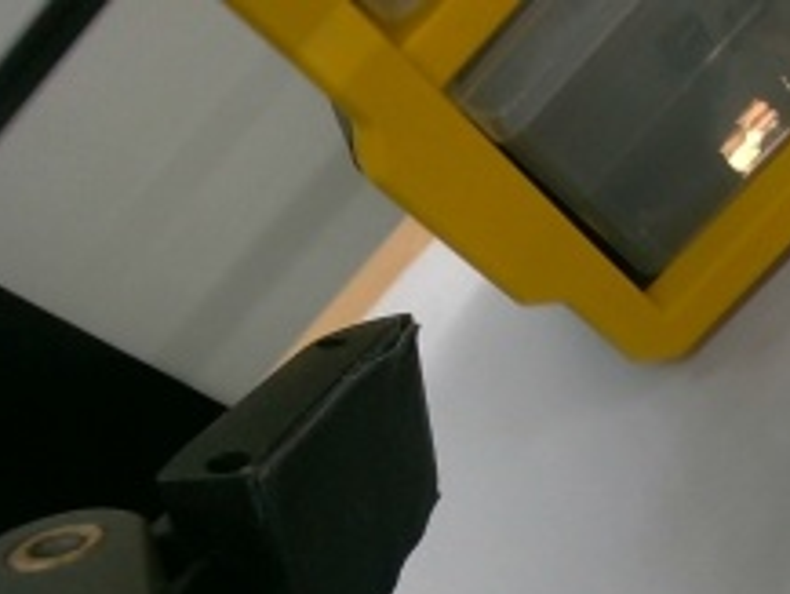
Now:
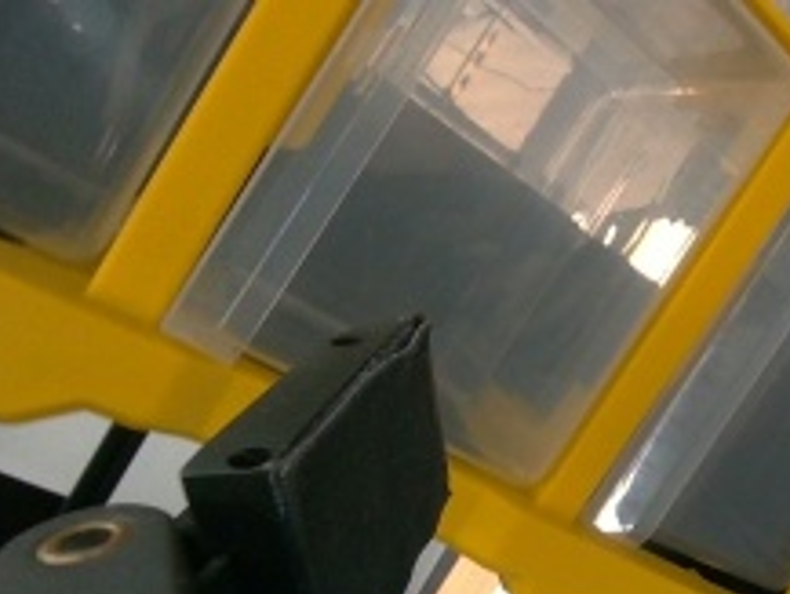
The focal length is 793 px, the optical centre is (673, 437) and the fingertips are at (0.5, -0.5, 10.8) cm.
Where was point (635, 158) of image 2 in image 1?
out of view
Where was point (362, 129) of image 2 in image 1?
out of view
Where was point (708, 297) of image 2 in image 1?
out of view
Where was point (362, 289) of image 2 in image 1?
out of view
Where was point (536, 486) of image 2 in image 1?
[404, 24]
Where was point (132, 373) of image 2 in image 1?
out of view
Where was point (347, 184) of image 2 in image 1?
out of view
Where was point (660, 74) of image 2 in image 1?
out of view
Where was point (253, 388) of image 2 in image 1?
out of view
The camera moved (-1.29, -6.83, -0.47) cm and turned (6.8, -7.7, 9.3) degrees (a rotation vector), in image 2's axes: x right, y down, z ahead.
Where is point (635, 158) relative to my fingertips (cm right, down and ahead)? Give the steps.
Same point in image 1: out of view, so can't triangulate
Depth ≈ 17.1 cm
Right of the camera = (x - centre x) · depth / focal length = (635 - 673) · 17.1 / 793 = -0.8 cm
Down from the camera = (y - centre y) · depth / focal length = (158 - 437) · 17.1 / 793 = -6.0 cm
From the fingertips = (right, down, depth) - fingertips = (-0.8, -6.0, 17.1) - (0.5, -0.5, 10.8) = (-1.3, -5.5, 6.3) cm
Would the fingertips close on that exact spot? no
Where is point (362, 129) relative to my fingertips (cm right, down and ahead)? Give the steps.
Same point in image 1: out of view, so can't triangulate
Depth ≈ 14.3 cm
Right of the camera = (x - centre x) · depth / focal length = (362 - 673) · 14.3 / 793 = -5.6 cm
Down from the camera = (y - centre y) · depth / focal length = (129 - 437) · 14.3 / 793 = -5.6 cm
From the fingertips = (right, down, depth) - fingertips = (-5.6, -5.6, 14.3) - (0.5, -0.5, 10.8) = (-6.1, -5.1, 3.5) cm
Would the fingertips close on that exact spot? no
